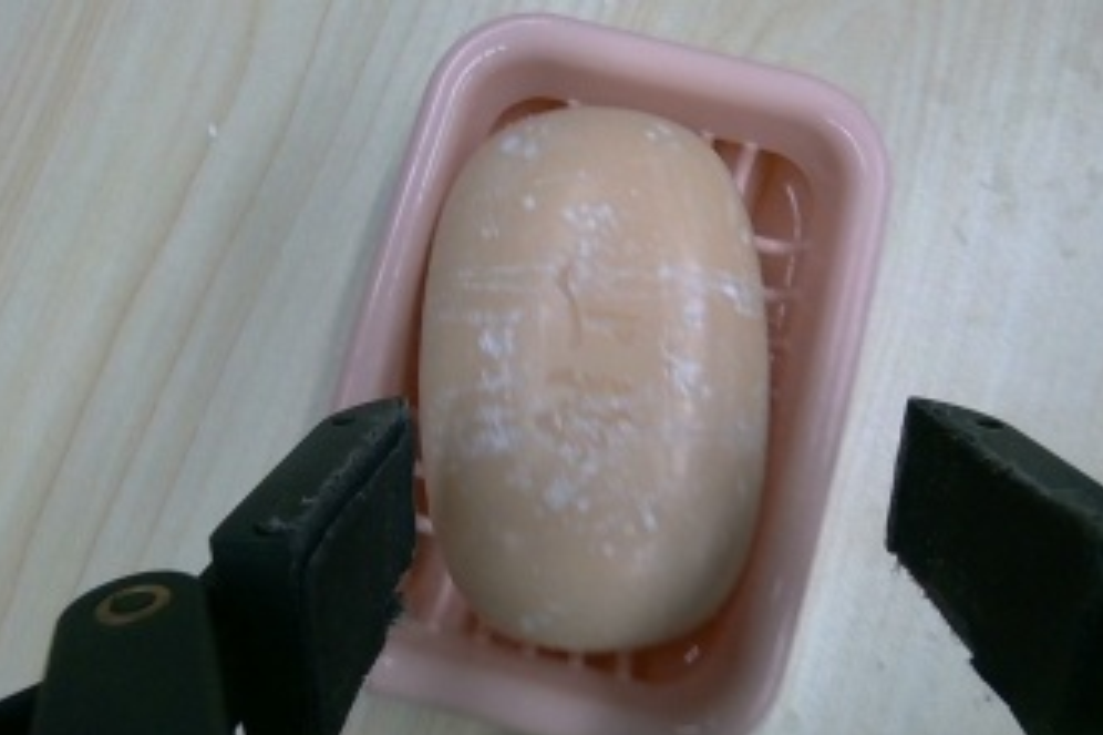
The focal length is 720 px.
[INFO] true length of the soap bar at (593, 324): 4 in
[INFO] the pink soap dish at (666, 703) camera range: 5 in
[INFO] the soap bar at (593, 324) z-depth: 4 in
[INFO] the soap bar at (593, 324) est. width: 2 in
